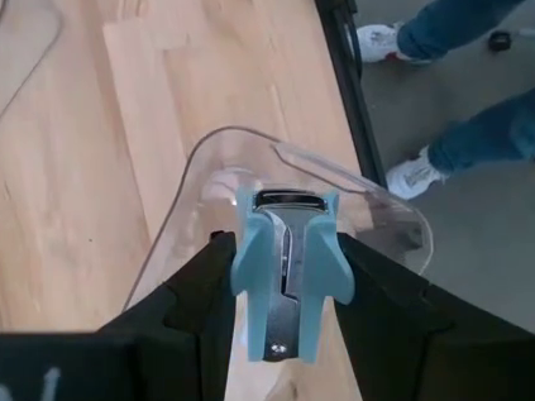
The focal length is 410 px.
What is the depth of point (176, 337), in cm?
5.7
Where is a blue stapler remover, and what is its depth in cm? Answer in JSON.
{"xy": [291, 270], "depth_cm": 10.5}
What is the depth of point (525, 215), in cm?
125.8
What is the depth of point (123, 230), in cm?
35.3
